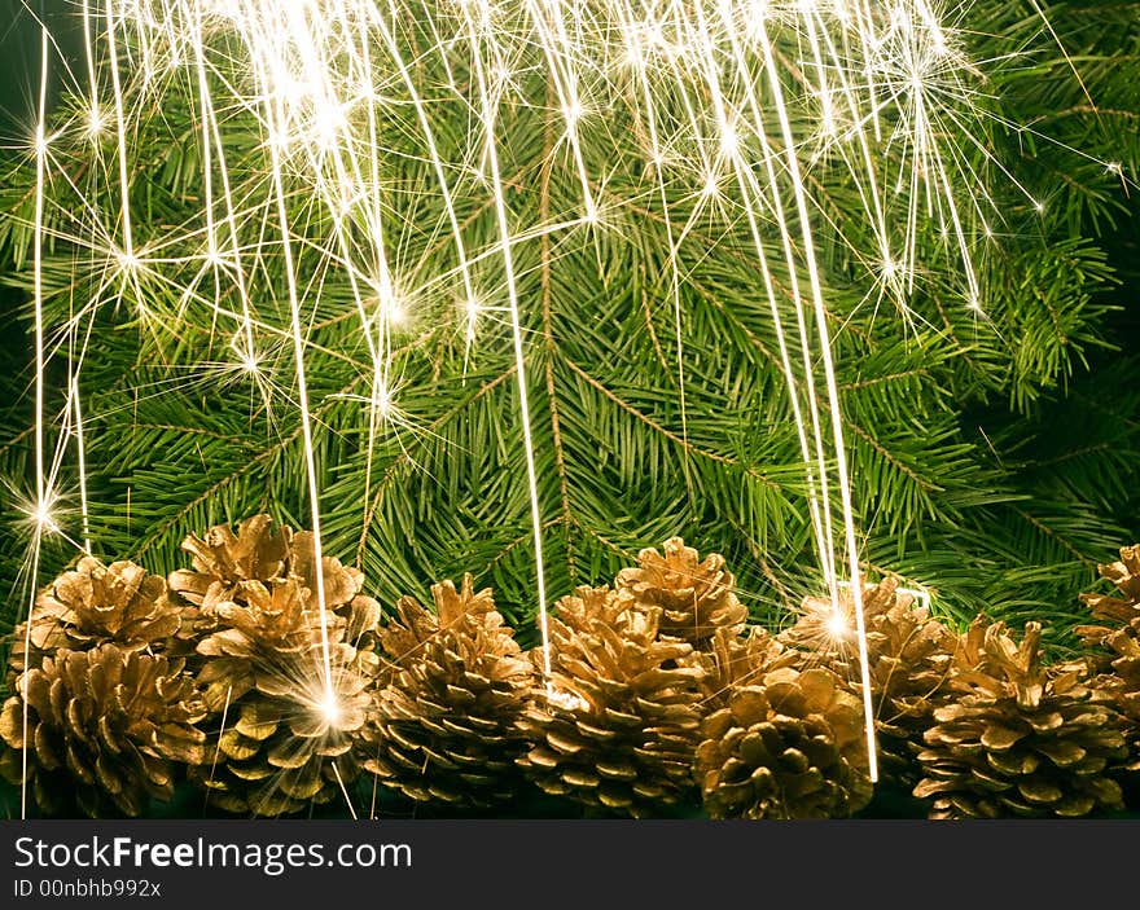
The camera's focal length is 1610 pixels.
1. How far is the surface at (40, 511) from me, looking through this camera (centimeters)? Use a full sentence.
Along the camera's viewing axis, the surface at (40, 511) is 48 centimeters out.
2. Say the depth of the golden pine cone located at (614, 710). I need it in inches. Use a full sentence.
The golden pine cone located at (614, 710) is at a depth of 16 inches.
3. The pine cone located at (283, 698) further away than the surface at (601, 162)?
No
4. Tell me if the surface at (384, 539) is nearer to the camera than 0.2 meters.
No
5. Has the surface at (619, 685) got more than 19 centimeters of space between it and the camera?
Yes
